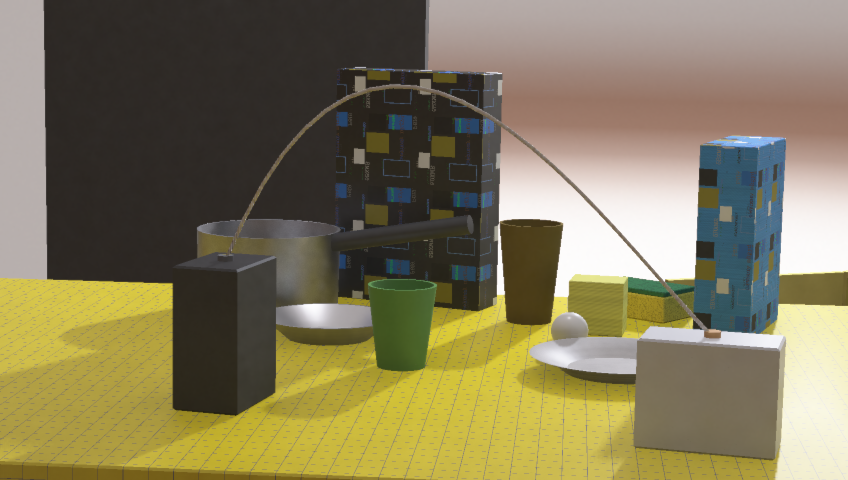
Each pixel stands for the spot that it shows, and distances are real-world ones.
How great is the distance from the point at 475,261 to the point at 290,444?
65.2 cm

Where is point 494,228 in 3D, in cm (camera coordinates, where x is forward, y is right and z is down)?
(204.6, 8.5, -1.4)

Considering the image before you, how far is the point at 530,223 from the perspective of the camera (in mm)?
1986

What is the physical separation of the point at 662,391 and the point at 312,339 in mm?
510

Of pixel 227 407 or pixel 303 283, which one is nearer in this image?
pixel 227 407

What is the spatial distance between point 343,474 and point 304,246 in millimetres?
653

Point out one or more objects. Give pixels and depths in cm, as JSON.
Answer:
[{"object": "cup", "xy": [530, 268], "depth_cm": 192.7}]

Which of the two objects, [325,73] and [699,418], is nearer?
[699,418]

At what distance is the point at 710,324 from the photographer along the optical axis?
73.91 inches

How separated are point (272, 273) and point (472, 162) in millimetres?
503

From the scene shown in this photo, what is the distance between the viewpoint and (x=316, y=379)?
164.5cm

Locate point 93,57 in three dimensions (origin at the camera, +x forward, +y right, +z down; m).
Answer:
(3.744, -0.730, -0.403)

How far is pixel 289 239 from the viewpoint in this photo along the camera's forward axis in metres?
1.932

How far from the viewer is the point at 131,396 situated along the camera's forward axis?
1561mm

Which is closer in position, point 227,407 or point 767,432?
point 767,432

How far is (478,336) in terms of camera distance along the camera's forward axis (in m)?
1.872

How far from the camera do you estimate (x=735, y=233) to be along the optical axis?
6.083ft

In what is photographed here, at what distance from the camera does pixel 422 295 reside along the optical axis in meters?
1.675
